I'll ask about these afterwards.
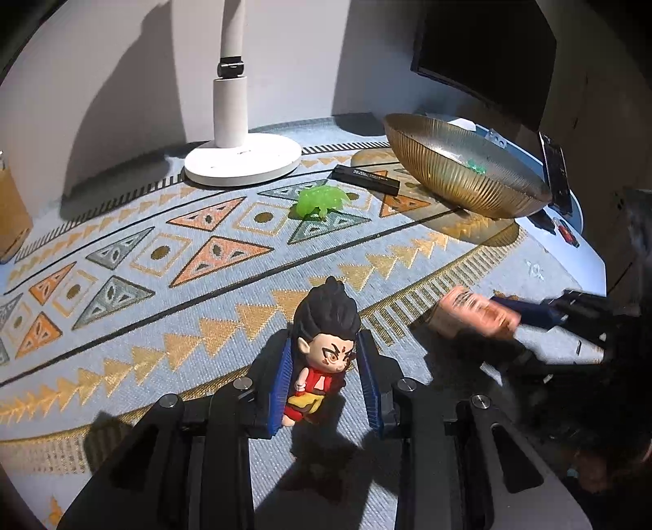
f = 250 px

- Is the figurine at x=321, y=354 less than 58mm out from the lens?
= Nope
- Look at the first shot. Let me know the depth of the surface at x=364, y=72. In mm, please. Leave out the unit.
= 367
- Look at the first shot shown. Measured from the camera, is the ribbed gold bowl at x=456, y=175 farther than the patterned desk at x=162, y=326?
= Yep
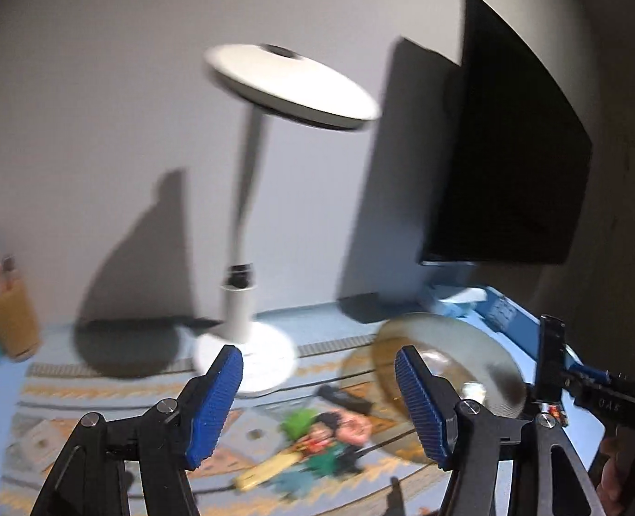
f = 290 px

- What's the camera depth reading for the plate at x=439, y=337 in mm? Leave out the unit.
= 488
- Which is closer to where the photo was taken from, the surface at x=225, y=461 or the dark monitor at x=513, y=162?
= surface at x=225, y=461
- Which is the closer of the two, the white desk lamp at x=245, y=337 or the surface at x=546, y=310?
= white desk lamp at x=245, y=337
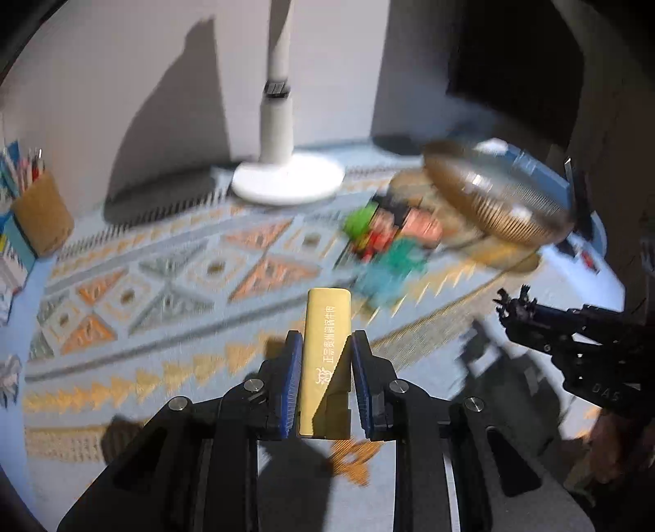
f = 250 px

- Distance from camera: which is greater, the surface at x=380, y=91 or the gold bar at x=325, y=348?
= surface at x=380, y=91
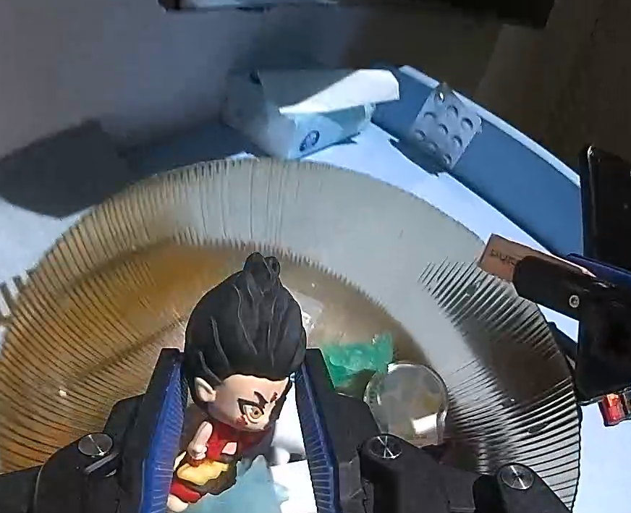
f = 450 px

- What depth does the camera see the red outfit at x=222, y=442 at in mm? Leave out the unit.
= 113
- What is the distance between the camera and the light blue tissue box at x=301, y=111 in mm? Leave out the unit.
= 372
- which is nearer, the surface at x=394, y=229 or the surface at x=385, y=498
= surface at x=385, y=498
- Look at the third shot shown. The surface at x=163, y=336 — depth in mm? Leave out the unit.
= 169
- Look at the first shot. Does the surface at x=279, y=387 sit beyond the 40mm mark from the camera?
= Yep
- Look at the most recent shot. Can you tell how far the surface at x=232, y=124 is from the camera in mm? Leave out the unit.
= 410
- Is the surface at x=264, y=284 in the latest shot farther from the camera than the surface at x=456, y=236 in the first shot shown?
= Nope
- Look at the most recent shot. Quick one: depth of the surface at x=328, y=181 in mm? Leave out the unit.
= 273
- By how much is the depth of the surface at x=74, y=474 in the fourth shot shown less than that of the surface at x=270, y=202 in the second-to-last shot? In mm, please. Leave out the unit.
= 222
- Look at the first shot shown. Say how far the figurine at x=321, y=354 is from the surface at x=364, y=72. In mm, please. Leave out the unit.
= 504
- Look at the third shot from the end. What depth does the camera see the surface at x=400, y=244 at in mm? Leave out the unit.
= 573
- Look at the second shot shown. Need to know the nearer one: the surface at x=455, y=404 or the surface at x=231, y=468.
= surface at x=455, y=404
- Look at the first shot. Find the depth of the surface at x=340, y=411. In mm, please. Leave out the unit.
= 118
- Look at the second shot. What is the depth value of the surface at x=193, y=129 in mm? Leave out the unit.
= 337
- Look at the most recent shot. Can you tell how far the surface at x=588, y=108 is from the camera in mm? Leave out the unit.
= 1800
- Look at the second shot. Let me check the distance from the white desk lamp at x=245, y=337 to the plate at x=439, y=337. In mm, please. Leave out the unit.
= 351
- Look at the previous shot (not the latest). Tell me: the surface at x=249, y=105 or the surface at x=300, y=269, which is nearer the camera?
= surface at x=300, y=269
